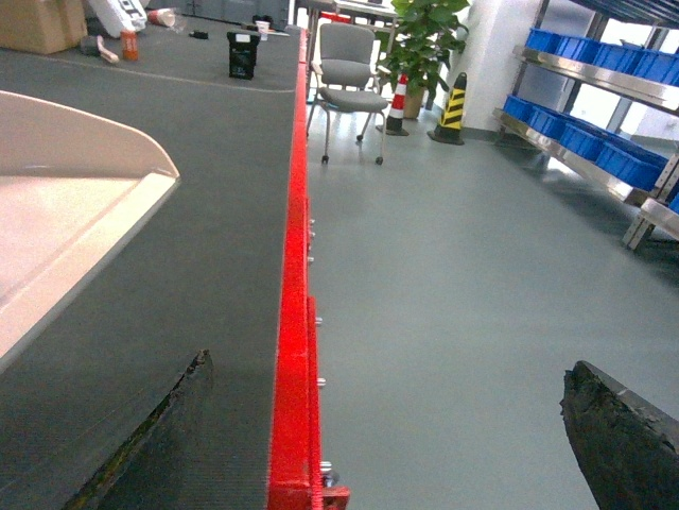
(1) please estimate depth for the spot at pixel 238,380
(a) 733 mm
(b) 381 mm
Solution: b
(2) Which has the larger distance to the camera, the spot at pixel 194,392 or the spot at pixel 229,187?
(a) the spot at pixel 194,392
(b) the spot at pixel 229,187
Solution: b
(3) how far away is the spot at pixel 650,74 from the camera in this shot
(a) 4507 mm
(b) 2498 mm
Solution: b
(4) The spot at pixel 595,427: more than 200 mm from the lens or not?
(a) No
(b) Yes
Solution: a
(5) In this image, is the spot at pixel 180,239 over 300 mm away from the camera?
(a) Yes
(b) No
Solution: a
